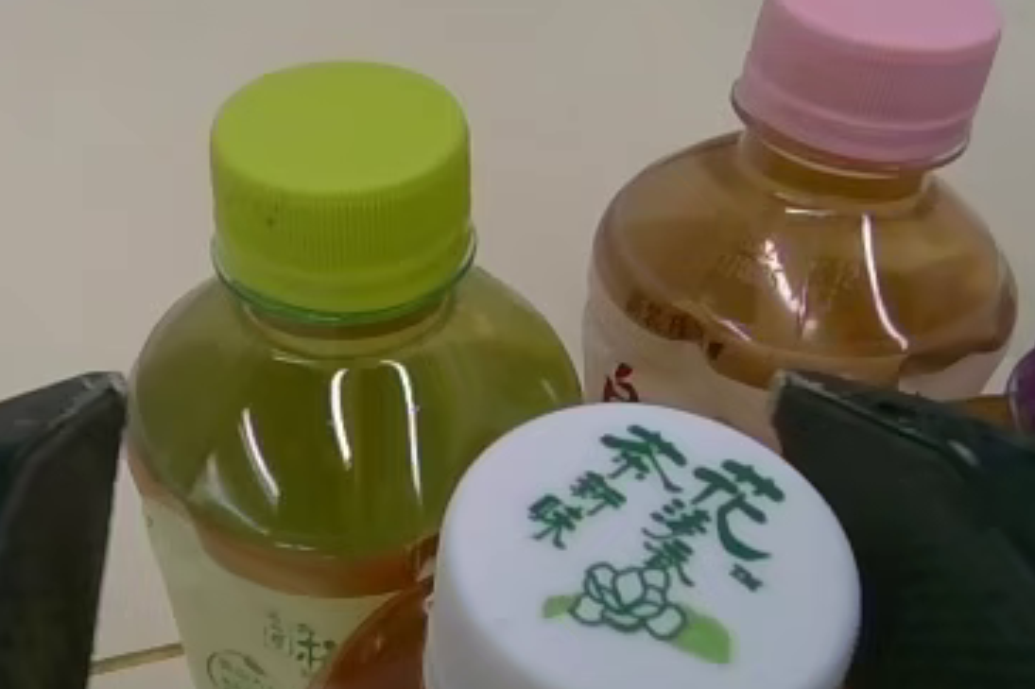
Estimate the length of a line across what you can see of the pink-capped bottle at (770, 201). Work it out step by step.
Actual size ≈ 5.0 cm
Edges: (604, 212), (955, 190)
Size in pixels = √((955 − 604)² + (212 − 190)²) = 352 px
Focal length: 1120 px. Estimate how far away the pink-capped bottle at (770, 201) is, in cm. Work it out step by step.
Depth = focal length × actual size / size in pixels = 1120 × 5.0 / 352 = 15.9 cm
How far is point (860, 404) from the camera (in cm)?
9.0
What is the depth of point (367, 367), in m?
0.13
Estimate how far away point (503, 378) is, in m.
0.14
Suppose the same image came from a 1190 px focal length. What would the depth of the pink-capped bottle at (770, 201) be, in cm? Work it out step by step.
Depth = focal length × actual size / size in pixels = 1190 × 5.0 / 352 = 16.9 cm
